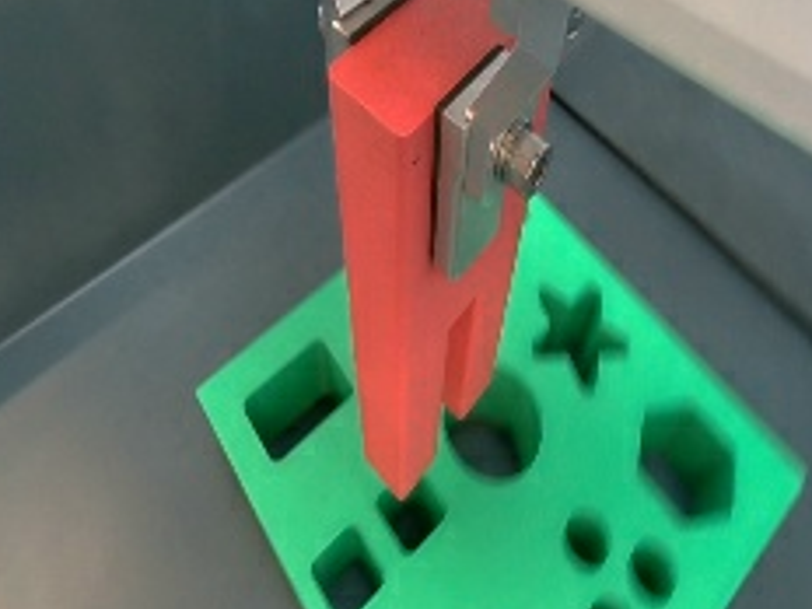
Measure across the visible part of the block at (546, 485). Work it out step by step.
Actual size ≈ 24.1 cm
Edges: (306, 606), (728, 395)
Apparent size = √((728 - 306)² + (606 - 395)²) = 472 px
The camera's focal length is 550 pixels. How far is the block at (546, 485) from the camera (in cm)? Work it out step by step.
Depth = focal length × actual size / apparent size = 550 × 24.1 / 472 = 28.1 cm
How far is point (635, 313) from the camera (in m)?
0.322
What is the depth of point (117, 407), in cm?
34.7
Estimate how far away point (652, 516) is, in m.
0.271
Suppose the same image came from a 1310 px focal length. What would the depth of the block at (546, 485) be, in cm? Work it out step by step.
Depth = focal length × actual size / apparent size = 1310 × 24.1 / 472 = 66.9 cm
